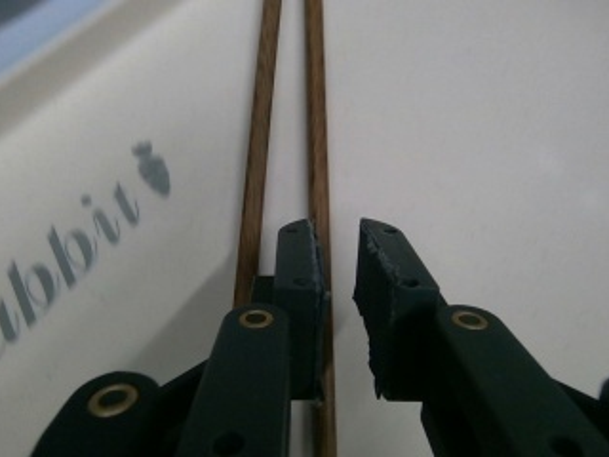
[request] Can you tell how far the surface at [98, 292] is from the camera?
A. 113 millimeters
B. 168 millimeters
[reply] A
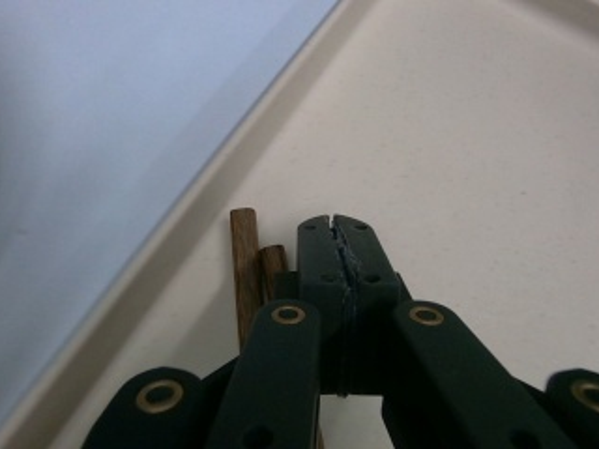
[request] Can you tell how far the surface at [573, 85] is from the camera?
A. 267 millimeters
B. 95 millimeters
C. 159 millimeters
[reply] C
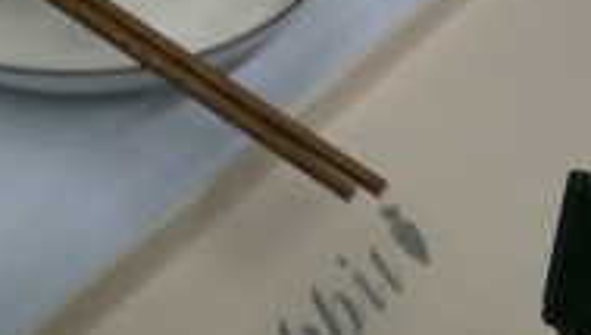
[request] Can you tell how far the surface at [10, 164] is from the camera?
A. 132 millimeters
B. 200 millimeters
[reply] B
